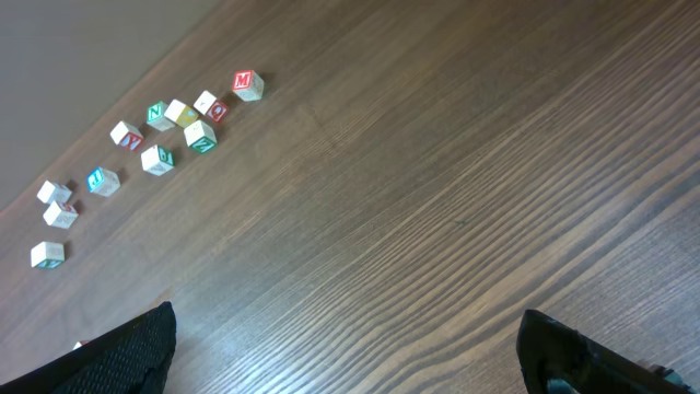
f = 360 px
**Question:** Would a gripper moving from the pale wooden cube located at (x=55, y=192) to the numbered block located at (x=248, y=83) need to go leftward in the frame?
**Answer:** no

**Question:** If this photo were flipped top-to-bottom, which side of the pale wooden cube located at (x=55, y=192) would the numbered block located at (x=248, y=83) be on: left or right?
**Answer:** right

